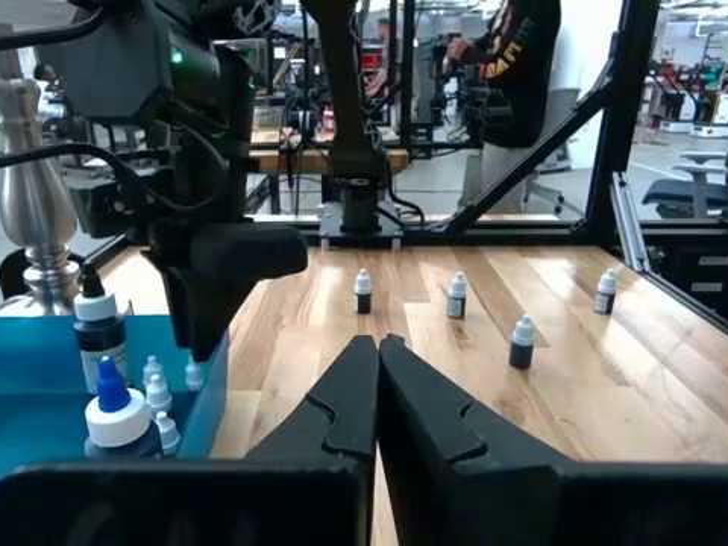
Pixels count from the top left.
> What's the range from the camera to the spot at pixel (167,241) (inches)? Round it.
Approx. 12 in.
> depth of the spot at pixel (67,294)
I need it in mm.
Approx. 456 mm.
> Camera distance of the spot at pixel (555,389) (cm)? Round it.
Approx. 42 cm.
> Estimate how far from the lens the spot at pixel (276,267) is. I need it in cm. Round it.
Approx. 29 cm.
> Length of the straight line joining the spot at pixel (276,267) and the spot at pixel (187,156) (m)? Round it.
Approx. 0.09 m.
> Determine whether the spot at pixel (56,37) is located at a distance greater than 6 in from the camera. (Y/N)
Y.
